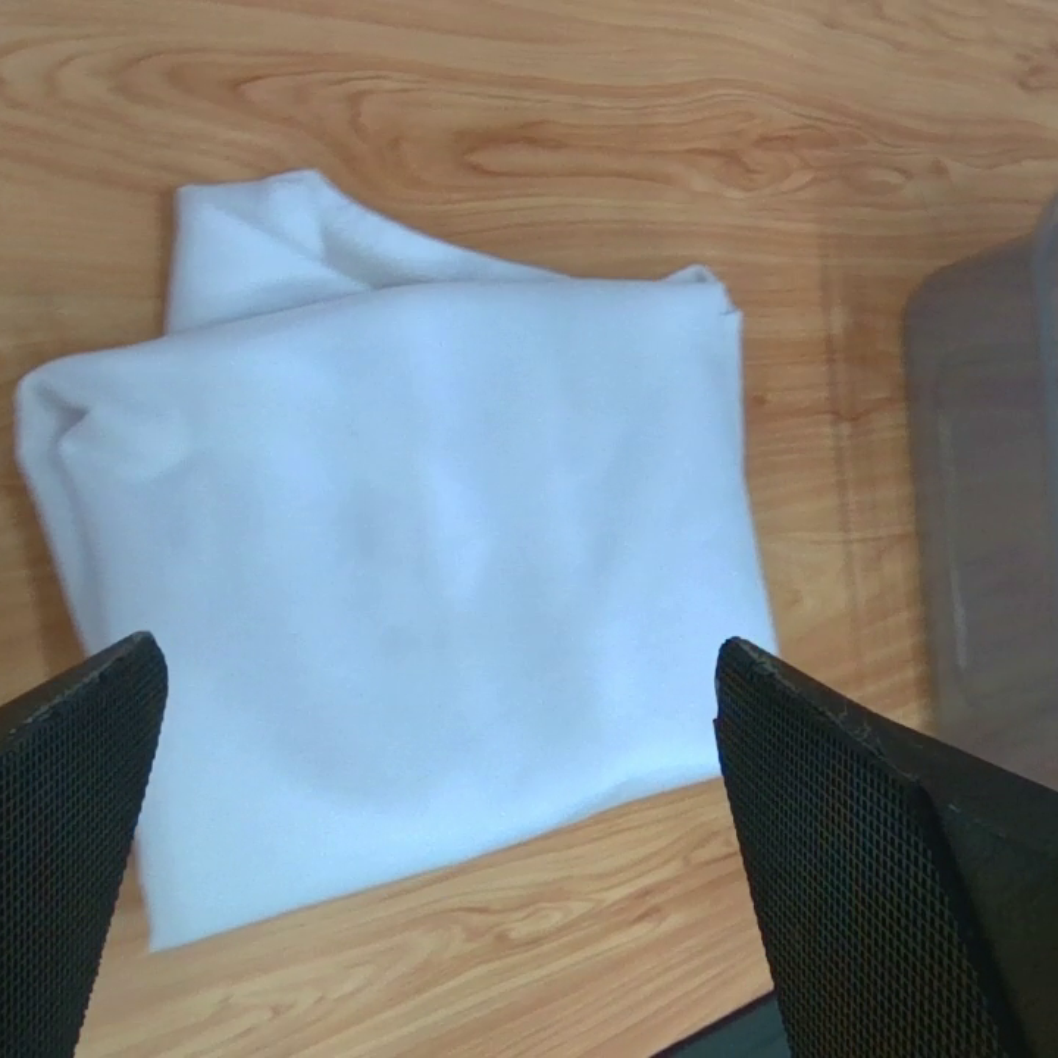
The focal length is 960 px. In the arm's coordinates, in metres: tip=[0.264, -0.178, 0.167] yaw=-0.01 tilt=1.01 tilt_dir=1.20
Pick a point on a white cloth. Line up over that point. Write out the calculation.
White cloth: at (387, 487)
Going straight down, the gripper lands at: (206, 621)
Gap right in the image ≈ 0.057 m
Gap up in the image ≈ 0.041 m
Image right, in the arm's axes = (cos(yaw), sin(yaw)) = (cos(-0.01), sin(-0.01)) = (1.000, -0.010)
Image up, in the arm's axes = (-sin(yaw), cos(yaw)) = (0.010, 1.000)
Move = gap right · image right + gap up · image up = 0.057 · (1.000, -0.010) + 0.041 · (0.010, 1.000) = (0.057, 0.040) m
Target = tip + move = (0.264, -0.178) + (0.057, 0.040) = (0.321, -0.138) m
Length of the move = √(0.057² + 0.040²) = 0.070 m
Lined up before the move (within 0.02 m)? 0.070 ≥ 0.02, so no
